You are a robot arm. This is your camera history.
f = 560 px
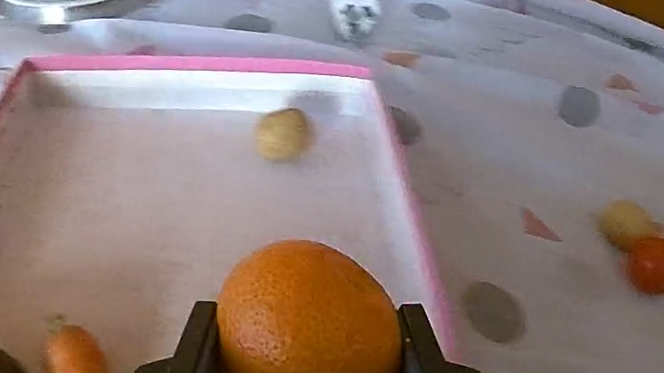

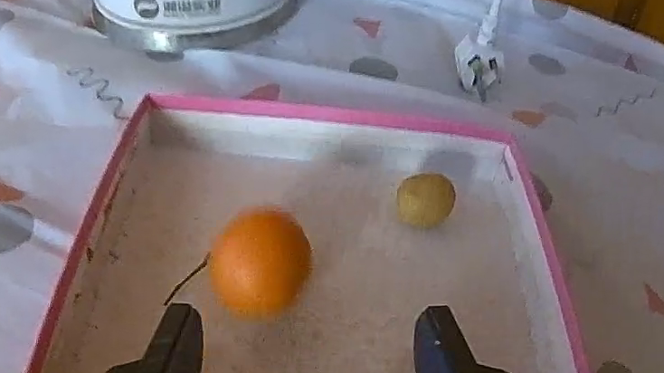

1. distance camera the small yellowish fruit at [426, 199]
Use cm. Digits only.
24
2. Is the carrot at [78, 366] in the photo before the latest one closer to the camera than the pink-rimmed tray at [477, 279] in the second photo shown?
Yes.
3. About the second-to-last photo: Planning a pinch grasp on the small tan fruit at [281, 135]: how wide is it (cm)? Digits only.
3
